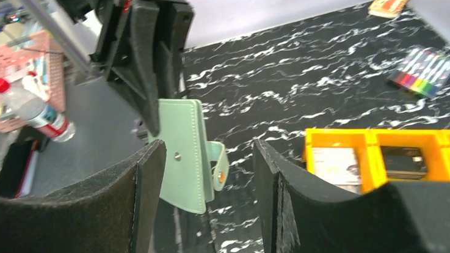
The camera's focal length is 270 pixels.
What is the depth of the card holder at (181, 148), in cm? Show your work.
True size: about 10.4 cm
Opposite edges: (178, 99), (200, 214)
Size in pixels = sqrt((200 - 178)^2 + (214 - 99)^2) = 117 px
Depth = focal length * true size / size in pixels = 270 * 10.4 / 117 = 24.0 cm
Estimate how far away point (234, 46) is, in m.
0.822
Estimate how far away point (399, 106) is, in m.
0.613
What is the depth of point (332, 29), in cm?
78.9
